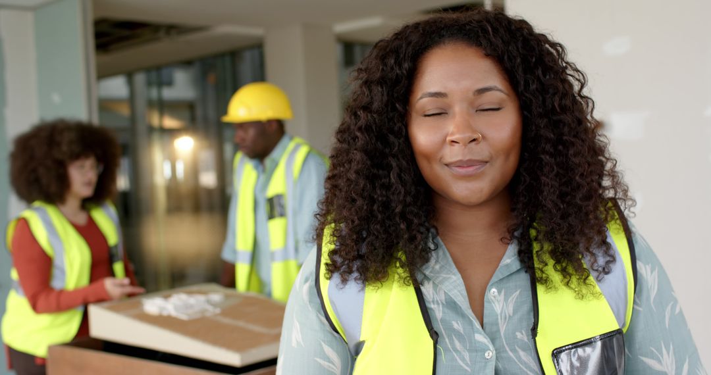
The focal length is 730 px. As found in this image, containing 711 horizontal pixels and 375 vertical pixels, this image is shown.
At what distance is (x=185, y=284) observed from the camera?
10.0 m

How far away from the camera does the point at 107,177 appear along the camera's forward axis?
12.4 ft

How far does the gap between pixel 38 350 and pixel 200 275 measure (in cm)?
679

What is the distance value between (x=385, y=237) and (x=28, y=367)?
256cm

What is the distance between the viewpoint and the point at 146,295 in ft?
10.5

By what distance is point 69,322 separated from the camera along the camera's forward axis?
3.22 m

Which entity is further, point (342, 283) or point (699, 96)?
point (699, 96)

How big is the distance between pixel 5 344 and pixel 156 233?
683 cm

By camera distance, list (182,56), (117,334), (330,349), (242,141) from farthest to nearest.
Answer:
(182,56)
(242,141)
(117,334)
(330,349)

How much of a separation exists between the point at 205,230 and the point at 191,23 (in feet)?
11.2

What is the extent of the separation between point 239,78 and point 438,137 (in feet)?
27.4

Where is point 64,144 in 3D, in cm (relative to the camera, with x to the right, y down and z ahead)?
(-143, -21, 357)

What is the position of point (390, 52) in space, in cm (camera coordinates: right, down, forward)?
(6, -24, 129)

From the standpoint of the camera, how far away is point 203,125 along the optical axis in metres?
9.73

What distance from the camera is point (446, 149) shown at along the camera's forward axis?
3.98ft

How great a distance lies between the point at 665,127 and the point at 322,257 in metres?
2.57

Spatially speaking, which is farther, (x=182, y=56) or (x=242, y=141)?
(x=182, y=56)

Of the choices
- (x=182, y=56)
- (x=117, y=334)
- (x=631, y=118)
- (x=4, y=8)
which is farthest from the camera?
(x=182, y=56)

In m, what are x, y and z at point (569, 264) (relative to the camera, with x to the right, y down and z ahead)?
(0.36, 0.13, 1.23)

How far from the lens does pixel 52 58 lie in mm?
5809

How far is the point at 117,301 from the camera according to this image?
3051mm

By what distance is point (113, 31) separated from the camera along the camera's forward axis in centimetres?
799

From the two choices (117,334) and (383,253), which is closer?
(383,253)
